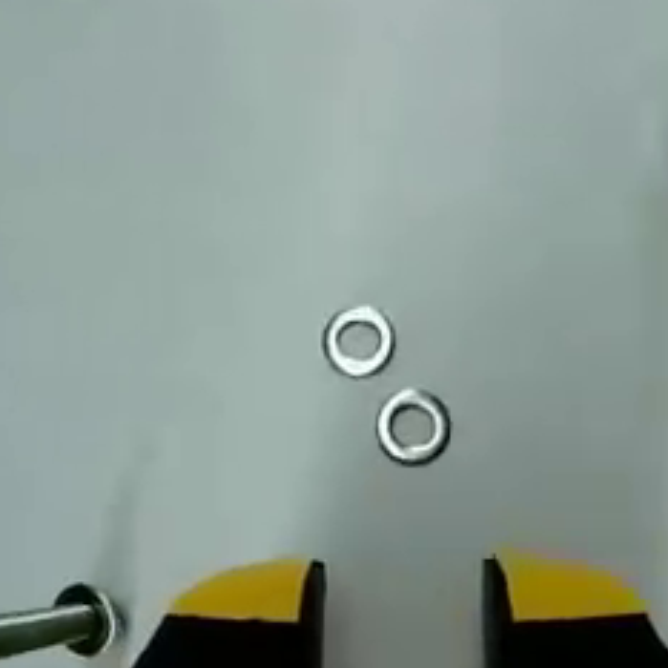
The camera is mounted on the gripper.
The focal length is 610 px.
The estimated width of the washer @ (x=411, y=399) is 2 centimeters.
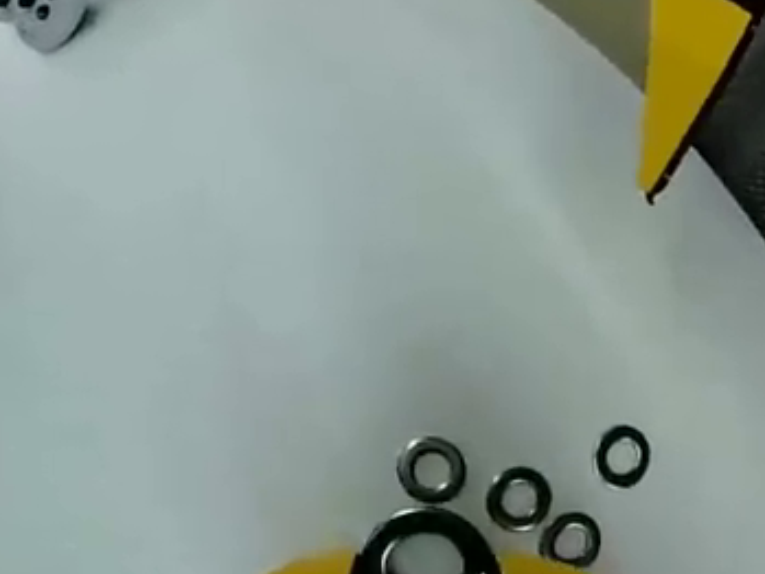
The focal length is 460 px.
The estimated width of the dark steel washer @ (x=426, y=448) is 2 centimeters.
